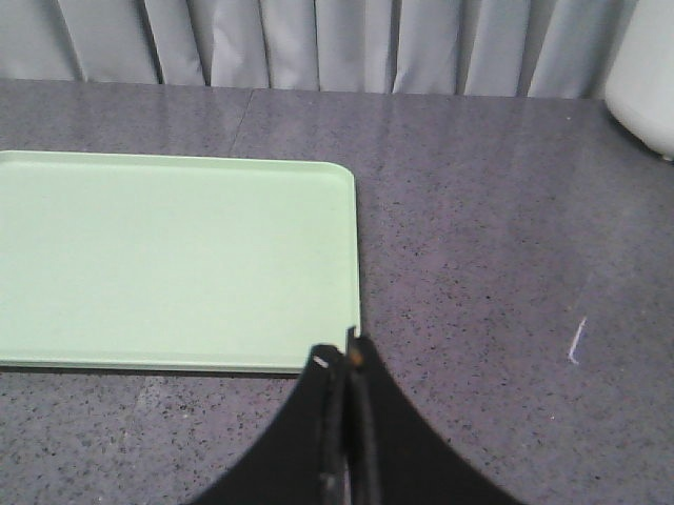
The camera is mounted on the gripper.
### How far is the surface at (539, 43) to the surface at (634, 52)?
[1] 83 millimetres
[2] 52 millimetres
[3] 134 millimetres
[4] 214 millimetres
3

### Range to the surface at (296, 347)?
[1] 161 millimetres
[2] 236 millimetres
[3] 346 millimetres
3

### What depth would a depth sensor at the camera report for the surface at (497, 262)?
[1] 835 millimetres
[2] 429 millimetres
2

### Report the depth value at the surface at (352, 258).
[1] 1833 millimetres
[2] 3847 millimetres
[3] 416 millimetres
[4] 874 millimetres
3

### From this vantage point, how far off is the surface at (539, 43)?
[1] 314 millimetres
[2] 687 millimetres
2

